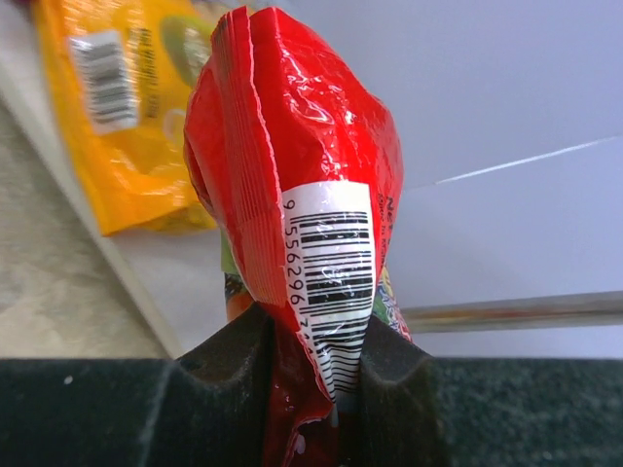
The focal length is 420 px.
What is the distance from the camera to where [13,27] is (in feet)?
0.70

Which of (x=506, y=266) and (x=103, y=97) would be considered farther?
(x=506, y=266)

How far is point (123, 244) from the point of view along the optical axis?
0.788 ft

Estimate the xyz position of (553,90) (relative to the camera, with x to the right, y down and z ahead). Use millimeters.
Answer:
(308, -181, 535)

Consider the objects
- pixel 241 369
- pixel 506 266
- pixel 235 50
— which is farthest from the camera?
pixel 506 266

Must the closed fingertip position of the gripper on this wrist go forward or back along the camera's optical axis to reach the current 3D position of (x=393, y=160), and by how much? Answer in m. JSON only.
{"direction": "back", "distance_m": 0.040}

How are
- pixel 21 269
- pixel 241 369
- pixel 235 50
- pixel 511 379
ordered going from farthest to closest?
pixel 21 269
pixel 235 50
pixel 241 369
pixel 511 379

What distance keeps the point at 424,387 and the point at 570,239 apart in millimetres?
549

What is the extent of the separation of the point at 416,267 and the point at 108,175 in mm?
471

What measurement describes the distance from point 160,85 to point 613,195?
0.53 m

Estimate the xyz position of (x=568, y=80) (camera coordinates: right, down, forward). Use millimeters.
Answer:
(318, -190, 521)

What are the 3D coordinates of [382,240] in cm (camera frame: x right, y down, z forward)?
(1.5, 0.2, 9.3)

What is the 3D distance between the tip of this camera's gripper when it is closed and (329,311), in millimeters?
67

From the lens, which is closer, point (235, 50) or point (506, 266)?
point (235, 50)

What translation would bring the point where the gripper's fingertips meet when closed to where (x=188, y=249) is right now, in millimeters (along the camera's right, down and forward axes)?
(-80, -7, 128)

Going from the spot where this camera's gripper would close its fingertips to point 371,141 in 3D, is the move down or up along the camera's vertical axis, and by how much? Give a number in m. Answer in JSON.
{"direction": "up", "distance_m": 0.039}

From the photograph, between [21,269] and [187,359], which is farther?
[21,269]

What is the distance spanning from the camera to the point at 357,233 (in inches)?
3.33

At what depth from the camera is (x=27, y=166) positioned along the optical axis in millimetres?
267

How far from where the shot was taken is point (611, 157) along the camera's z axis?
0.54m

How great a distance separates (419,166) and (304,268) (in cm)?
63.5

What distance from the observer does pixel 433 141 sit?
0.64 metres

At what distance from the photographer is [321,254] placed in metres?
0.08

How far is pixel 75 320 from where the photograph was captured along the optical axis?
273 millimetres

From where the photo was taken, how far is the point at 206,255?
289 mm

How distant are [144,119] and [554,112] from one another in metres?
0.54

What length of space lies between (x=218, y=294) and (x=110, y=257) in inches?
3.03
